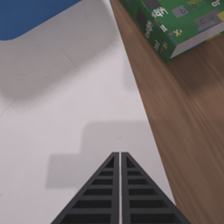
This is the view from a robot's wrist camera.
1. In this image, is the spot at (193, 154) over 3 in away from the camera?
Yes.
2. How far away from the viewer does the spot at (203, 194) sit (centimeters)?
About 15.6 cm.
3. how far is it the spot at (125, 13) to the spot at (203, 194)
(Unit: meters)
About 0.168 m.
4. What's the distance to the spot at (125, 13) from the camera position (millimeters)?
About 199 mm.
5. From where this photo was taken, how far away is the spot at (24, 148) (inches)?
About 6.3 in.
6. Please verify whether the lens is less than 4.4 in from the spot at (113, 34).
No.
